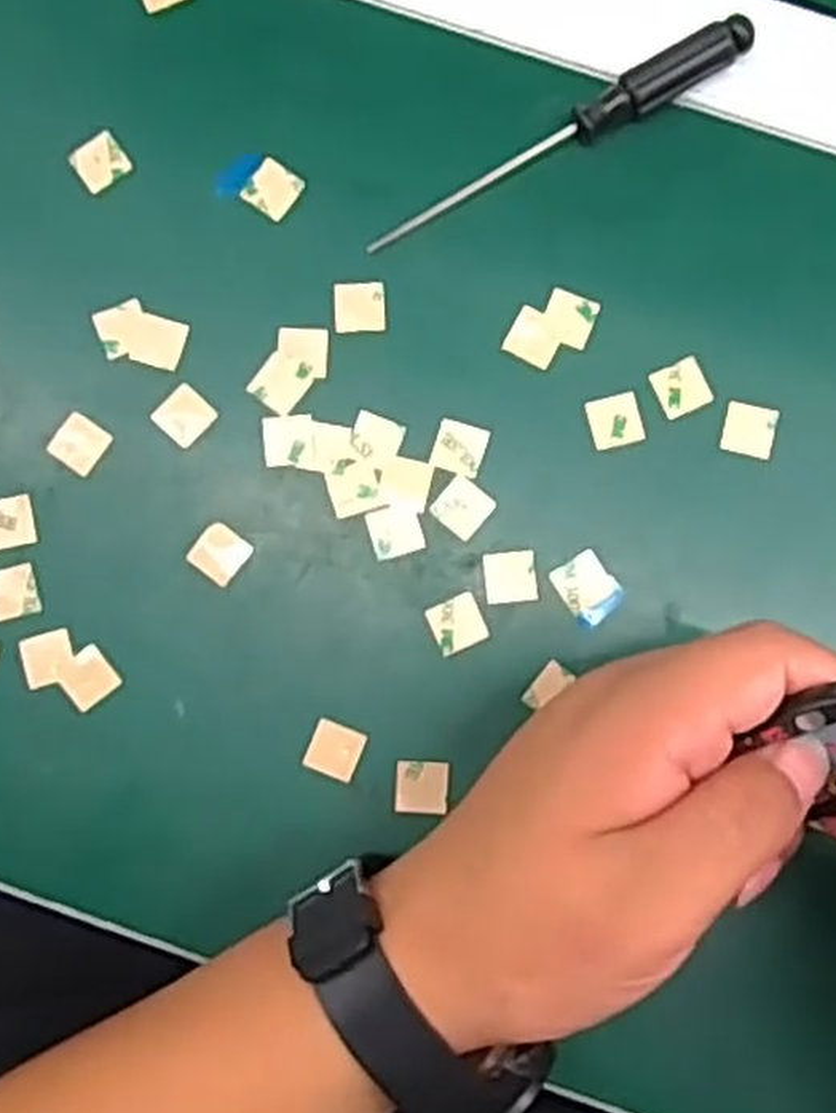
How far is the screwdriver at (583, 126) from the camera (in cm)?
33.8
